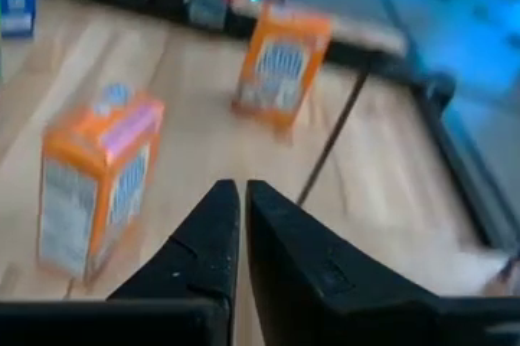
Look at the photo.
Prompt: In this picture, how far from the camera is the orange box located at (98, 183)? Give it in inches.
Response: 10.2 inches.

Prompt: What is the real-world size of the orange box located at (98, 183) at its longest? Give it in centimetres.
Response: 13.1 centimetres.

